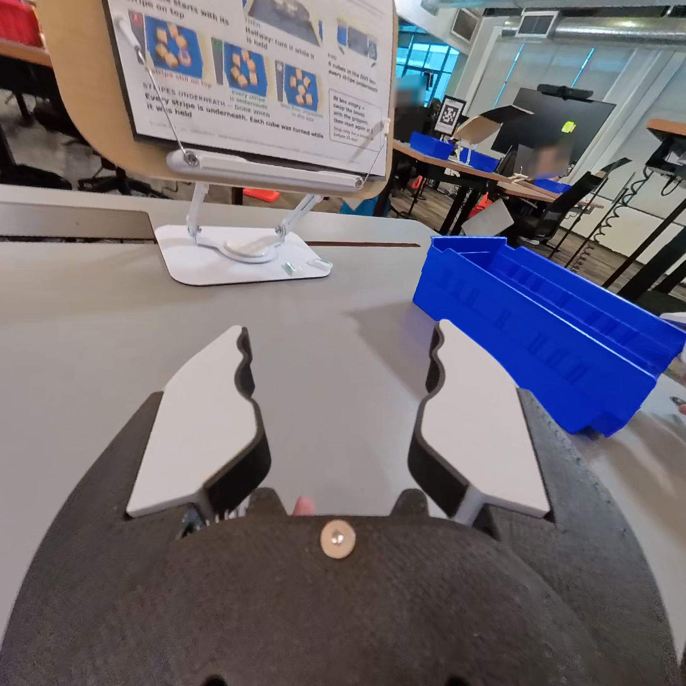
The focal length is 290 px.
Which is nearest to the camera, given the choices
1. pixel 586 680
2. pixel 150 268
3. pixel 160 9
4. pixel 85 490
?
pixel 586 680

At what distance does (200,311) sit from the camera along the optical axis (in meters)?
0.316

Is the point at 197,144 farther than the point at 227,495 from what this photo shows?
Yes

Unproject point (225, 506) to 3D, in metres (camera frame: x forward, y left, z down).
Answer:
(0.067, 0.027, 0.038)

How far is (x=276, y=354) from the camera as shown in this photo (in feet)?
0.974

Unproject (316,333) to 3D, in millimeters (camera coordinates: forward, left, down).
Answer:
(339, 31, -11)

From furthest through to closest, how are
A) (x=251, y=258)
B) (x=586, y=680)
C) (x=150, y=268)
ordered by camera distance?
1. (x=251, y=258)
2. (x=150, y=268)
3. (x=586, y=680)

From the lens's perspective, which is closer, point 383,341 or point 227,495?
point 227,495

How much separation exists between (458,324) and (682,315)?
256 millimetres

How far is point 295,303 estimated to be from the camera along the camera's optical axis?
37.6cm

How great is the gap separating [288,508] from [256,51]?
0.387m

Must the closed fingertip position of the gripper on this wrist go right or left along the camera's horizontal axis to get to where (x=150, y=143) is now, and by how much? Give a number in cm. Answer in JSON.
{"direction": "left", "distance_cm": 16.0}

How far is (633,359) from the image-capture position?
1.323 ft

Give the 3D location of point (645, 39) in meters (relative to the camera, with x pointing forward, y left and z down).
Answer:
(4.449, -4.675, -4.692)

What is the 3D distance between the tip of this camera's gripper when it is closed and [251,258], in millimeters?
320

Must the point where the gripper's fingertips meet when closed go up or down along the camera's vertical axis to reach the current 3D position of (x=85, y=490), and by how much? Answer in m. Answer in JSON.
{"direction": "down", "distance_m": 0.040}

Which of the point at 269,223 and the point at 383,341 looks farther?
the point at 269,223

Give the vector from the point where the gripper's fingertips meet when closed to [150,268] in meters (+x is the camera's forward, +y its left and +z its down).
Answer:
(0.208, 0.234, -0.082)

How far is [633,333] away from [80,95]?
64.9 cm

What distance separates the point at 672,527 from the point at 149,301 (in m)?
0.550

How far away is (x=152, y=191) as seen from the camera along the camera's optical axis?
1897 millimetres

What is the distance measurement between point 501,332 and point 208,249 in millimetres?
410

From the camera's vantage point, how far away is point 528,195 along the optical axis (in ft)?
8.945

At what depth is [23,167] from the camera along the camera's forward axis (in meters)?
1.384

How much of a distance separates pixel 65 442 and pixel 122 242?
0.984 ft

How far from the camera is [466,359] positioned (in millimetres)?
100

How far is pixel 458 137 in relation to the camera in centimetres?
233.4
